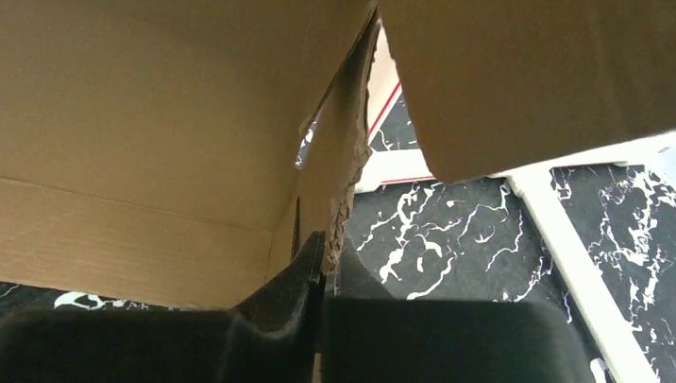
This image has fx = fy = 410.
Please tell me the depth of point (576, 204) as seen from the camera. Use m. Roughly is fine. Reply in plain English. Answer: The camera sees point (576, 204) at a depth of 0.39 m.
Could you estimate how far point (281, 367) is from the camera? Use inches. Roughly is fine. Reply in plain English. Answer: The distance from the camera to point (281, 367) is 2 in.
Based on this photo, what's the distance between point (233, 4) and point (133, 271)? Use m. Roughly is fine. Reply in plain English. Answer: The distance separating point (233, 4) and point (133, 271) is roughly 0.16 m.
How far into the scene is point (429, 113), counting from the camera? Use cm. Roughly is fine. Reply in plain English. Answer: The distance between the lens and point (429, 113) is 10 cm.
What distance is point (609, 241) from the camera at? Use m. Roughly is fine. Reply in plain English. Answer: From where the picture was taken, point (609, 241) is about 0.38 m away.
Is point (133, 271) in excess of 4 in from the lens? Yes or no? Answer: yes
